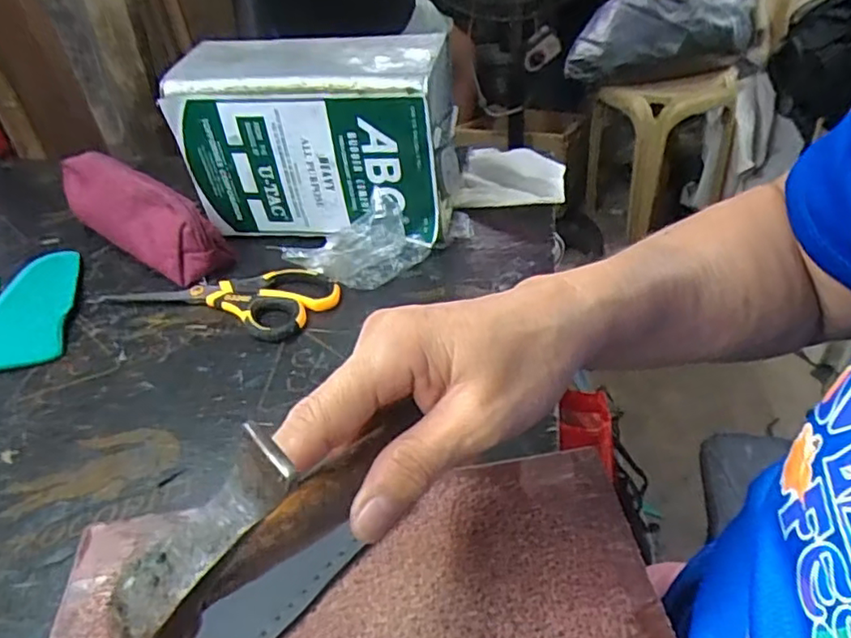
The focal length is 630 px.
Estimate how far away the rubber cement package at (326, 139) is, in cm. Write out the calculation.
Edges: (157, 106), (455, 106)
Physical size ≈ 27.9 cm
Size in pixels = 455 - 157 = 298 px
Distance = focal length × physical size / size in pixels = 630 × 27.9 / 298 = 59.0 cm
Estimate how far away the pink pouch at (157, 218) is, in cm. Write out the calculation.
Edges: (60, 163), (228, 267)
Physical size ≈ 19.4 cm
Size in pixels = √((228 - 60)² + (267 - 163)²) = 198 px
Distance = focal length × physical size / size in pixels = 630 × 19.4 / 198 = 61.7 cm
